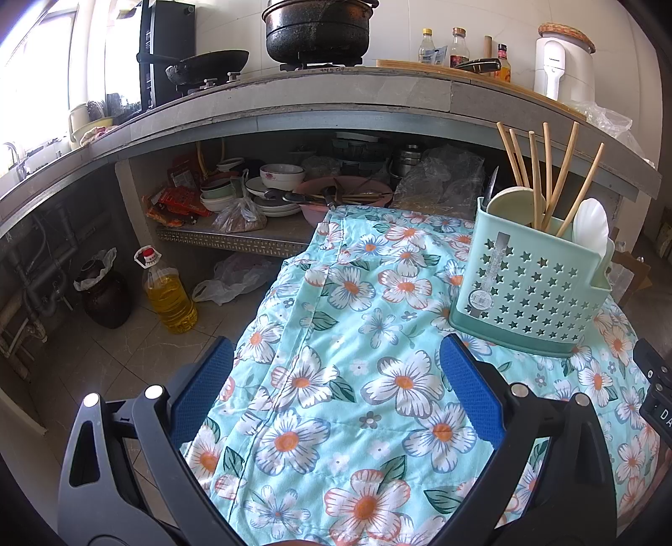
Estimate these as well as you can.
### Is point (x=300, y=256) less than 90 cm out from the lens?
yes

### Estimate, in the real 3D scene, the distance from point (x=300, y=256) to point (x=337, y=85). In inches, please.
11.7

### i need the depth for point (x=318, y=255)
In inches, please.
15.9

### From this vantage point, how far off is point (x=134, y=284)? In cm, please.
100.3

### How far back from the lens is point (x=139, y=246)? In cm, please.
88.0

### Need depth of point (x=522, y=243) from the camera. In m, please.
0.186

